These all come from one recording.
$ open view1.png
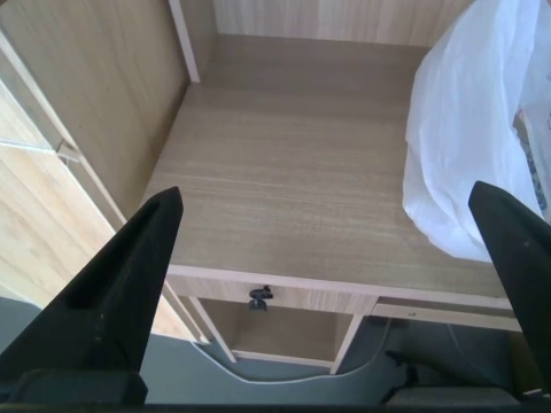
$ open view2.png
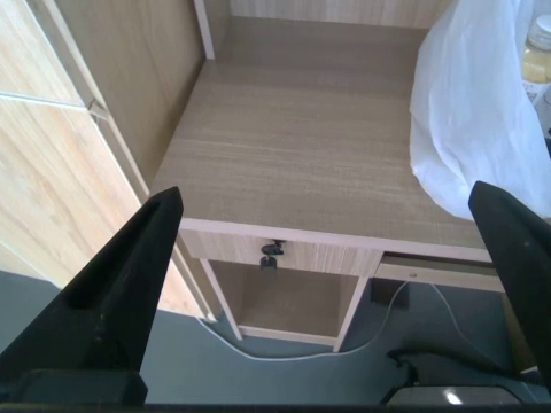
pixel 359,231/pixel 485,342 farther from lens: Pixel 485,342
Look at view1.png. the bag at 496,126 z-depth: 34.3 cm
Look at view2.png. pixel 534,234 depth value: 9.7 cm
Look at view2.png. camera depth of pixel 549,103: 50.1 cm
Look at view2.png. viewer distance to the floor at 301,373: 101.0 cm
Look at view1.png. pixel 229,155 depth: 51.8 cm
